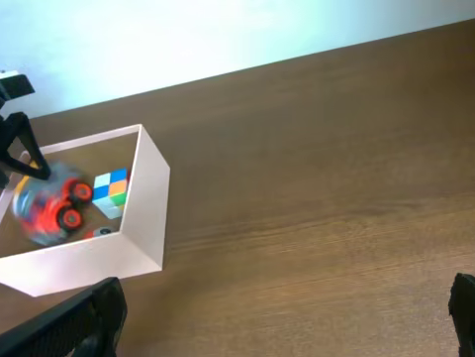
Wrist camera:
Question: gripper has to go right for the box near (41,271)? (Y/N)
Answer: N

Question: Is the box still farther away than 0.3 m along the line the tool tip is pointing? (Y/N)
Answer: N

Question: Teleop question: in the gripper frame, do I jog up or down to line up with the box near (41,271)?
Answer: down

